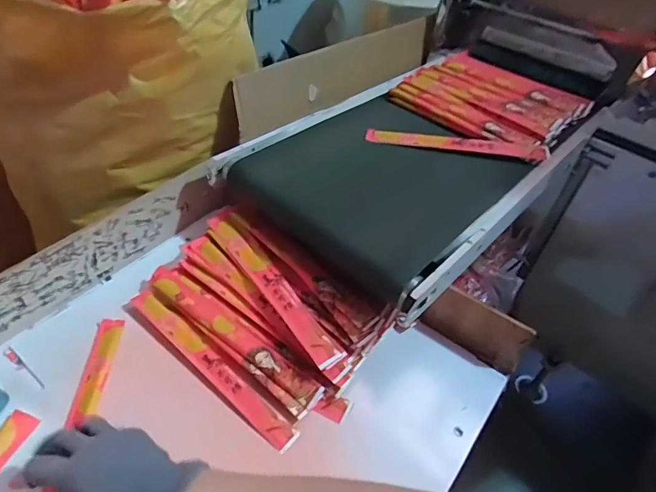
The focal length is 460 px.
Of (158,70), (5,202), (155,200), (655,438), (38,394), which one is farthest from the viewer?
(655,438)

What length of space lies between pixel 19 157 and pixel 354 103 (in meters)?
0.53

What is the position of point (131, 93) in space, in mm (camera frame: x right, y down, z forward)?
(-251, -194, 565)

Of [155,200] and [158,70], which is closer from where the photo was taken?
[158,70]

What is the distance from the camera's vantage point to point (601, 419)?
3.436 feet

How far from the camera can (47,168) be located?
0.60 meters

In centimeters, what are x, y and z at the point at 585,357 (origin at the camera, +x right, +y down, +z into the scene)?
(55.5, 24.1, 102.0)

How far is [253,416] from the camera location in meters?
0.51

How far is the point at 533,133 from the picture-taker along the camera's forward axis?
0.75 m

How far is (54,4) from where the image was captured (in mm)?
474

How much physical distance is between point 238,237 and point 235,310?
0.347ft

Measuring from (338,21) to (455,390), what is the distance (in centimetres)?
119.1

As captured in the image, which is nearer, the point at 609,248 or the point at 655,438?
the point at 609,248

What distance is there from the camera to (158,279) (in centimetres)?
60.4

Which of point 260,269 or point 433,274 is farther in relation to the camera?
point 260,269

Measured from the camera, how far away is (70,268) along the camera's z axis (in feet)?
1.88

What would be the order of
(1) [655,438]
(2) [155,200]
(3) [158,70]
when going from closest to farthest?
1. (3) [158,70]
2. (2) [155,200]
3. (1) [655,438]

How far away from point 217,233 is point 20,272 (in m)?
0.24

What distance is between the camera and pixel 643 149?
78.9cm

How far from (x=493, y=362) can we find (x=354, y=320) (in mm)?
190

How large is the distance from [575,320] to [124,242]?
0.90 m

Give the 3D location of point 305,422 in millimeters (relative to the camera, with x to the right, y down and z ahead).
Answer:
(-26, 194, 507)

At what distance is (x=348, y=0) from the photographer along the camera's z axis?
4.332ft
